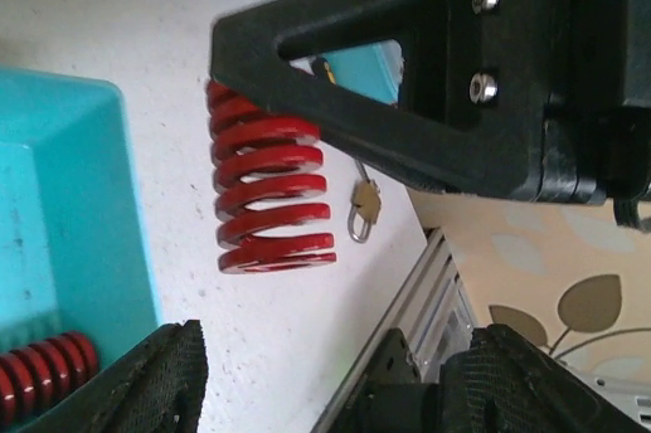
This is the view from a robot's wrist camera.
**Question:** What move do the gripper fingers need, in their own frame, to reach the red spring at (265, 155)? (in centimetres)
**Answer:** left: 1.8 cm, then up: 2.8 cm, then forward: 3.1 cm

**Question:** Quick one: fingertip distance to the teal bin at (38, 248)? (in centimetres)
**Answer:** 21.1 cm

